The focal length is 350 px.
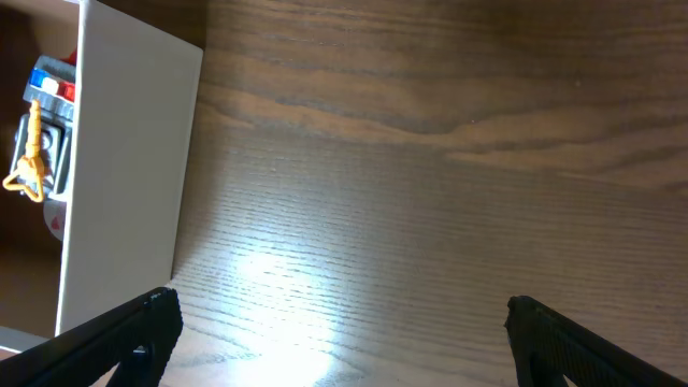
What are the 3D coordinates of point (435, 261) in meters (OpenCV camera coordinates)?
(0.071, 0.052, 0.259)

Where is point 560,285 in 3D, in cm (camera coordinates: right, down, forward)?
(16.0, 6.8, 25.2)

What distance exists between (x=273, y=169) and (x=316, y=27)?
10.5 centimetres

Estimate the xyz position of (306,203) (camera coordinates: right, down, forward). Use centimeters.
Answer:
(-2.5, 0.9, 26.3)

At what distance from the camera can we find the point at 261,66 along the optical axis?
250 mm

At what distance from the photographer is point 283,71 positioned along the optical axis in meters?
0.25

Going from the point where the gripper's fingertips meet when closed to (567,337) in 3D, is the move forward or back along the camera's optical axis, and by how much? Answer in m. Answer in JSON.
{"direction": "back", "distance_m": 0.023}

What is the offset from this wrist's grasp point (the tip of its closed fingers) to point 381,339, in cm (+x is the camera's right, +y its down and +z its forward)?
(3.2, 8.1, 17.9)

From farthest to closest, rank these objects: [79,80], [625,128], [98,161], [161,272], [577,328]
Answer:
1. [161,272]
2. [625,128]
3. [98,161]
4. [79,80]
5. [577,328]

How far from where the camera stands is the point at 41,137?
0.643ft

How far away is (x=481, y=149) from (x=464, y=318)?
12.7 cm

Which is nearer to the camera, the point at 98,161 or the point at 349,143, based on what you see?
the point at 98,161

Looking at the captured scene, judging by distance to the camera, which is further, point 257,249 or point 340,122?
point 257,249

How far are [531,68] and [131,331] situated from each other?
25.9 cm

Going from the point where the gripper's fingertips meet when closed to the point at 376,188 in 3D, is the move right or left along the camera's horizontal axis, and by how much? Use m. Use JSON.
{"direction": "right", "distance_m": 0.026}

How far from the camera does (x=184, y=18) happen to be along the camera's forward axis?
25.0cm

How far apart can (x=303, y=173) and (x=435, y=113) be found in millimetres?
104

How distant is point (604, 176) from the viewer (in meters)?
0.24

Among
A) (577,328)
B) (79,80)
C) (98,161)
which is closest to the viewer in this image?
(577,328)

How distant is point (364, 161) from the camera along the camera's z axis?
253 mm

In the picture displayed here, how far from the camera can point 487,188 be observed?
9.74 inches

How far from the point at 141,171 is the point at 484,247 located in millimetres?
241

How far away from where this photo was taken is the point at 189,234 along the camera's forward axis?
10.90 inches

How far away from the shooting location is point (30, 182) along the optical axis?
0.658ft

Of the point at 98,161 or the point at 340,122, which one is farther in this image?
the point at 340,122

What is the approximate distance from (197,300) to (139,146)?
13.8 centimetres

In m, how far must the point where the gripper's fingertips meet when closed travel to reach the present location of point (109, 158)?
0.17
